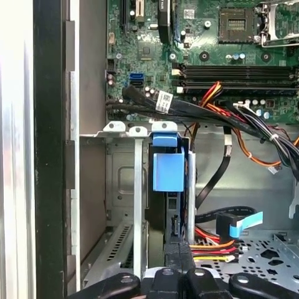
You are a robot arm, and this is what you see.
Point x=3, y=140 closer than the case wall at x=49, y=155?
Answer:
No
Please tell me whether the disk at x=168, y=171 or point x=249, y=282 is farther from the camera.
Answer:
The disk at x=168, y=171.
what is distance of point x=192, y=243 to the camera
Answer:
Roughly 18 cm.
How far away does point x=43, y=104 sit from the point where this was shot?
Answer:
16 cm from the camera.
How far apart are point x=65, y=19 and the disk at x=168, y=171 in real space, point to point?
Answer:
Roughly 12 cm.
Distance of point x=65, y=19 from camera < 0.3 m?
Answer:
Yes
